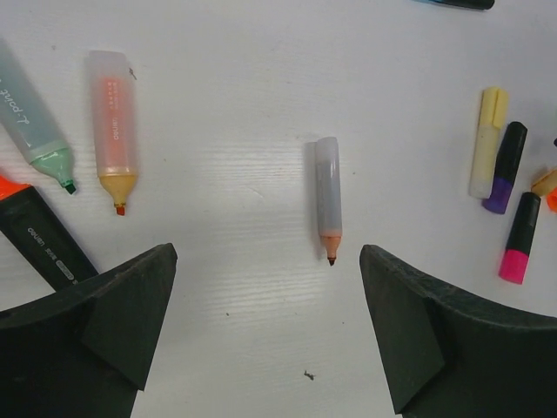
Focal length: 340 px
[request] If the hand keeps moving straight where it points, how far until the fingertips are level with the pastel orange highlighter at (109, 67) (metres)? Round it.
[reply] around 0.13 metres
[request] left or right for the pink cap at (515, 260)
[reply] right
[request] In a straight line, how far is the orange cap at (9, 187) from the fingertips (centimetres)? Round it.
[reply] around 16 centimetres
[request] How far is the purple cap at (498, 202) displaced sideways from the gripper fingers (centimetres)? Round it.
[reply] 23 centimetres to the right
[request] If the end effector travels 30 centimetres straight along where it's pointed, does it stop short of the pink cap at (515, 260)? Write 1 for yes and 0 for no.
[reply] 0
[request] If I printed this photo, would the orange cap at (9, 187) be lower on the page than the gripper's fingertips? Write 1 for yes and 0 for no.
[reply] 0
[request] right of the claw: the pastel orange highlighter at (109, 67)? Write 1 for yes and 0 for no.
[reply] 0
